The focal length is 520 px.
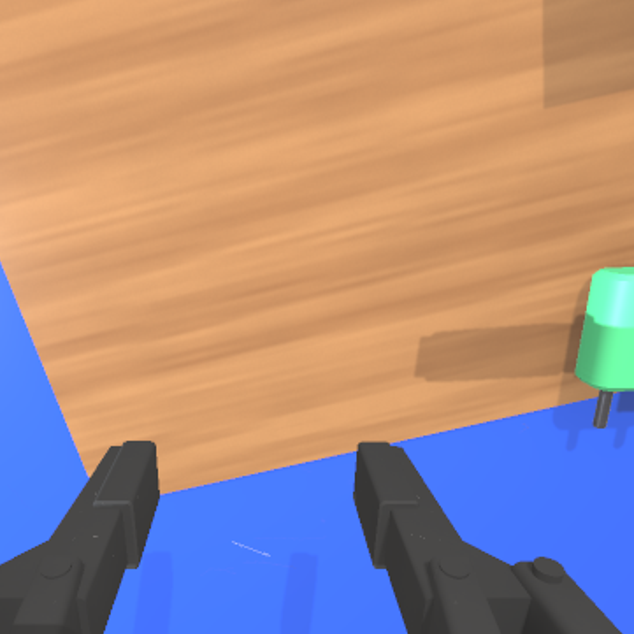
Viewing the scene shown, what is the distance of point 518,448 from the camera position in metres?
0.210

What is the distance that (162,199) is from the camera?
6.70 inches

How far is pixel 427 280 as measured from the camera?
0.617 feet

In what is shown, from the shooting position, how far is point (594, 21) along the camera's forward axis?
6.98 inches

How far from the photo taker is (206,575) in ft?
0.675

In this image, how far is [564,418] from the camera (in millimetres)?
210

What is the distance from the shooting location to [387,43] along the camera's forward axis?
17.0 cm

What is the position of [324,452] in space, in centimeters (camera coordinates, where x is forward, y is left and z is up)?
(19.8, -0.2, -5.3)

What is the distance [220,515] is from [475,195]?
15.1cm

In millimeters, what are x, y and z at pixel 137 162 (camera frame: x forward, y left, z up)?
(167, 57, 48)

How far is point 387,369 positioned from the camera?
7.63 inches

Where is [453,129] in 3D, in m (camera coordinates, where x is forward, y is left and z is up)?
(0.178, -0.042, 0.058)

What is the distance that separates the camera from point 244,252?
0.177m
